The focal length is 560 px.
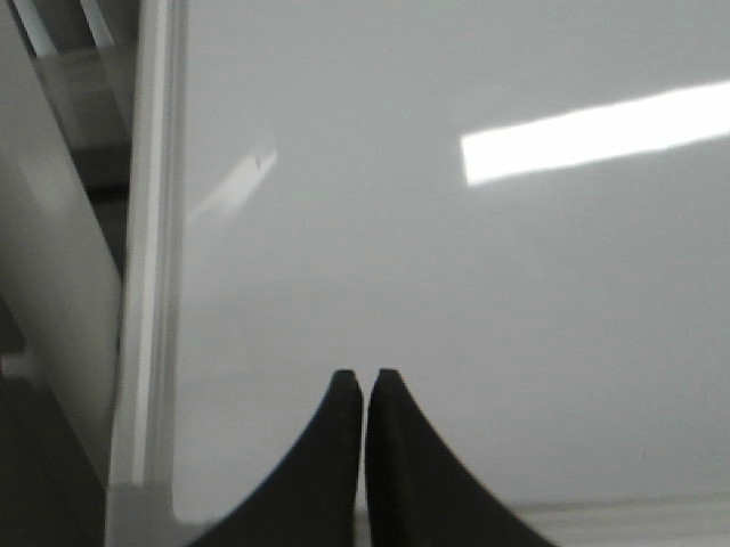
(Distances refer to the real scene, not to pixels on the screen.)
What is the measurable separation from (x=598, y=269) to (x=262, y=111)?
0.133 m

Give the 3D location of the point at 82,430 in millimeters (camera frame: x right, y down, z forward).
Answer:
(-86, 54, 172)

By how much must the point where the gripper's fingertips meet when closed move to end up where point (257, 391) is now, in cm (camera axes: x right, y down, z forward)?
(-3.3, 1.1, 6.0)

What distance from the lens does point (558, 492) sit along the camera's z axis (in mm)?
154

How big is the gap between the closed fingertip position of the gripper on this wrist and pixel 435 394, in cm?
5.9

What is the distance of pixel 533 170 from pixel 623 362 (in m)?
0.068

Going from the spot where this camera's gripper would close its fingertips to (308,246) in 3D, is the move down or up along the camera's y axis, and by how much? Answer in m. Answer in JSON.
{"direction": "up", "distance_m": 0.034}

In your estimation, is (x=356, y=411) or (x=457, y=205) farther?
(x=457, y=205)

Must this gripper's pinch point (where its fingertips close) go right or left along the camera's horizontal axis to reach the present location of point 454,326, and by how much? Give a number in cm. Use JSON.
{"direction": "right", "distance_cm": 2.8}

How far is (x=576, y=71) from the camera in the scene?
0.202 m

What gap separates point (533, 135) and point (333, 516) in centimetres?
16.2

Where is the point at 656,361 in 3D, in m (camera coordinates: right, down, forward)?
(0.084, 0.032, 0.164)

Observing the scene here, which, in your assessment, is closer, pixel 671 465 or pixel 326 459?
pixel 326 459

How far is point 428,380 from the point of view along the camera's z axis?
0.172 metres

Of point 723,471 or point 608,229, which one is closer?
point 723,471

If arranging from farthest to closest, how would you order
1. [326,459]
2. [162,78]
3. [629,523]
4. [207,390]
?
[162,78] → [207,390] → [629,523] → [326,459]

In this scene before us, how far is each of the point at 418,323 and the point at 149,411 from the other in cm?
8.6

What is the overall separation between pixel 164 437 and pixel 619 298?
144mm

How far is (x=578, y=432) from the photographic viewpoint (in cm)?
15.9

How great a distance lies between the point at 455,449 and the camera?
16.3 centimetres

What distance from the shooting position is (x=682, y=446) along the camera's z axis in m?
0.154

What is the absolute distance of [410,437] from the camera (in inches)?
3.39

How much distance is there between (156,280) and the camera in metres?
0.189

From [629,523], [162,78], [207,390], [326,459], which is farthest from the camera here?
[162,78]

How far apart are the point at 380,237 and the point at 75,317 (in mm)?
96

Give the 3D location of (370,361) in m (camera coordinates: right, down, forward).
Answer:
(0.001, 0.035, 0.176)

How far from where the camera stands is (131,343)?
0.588 feet
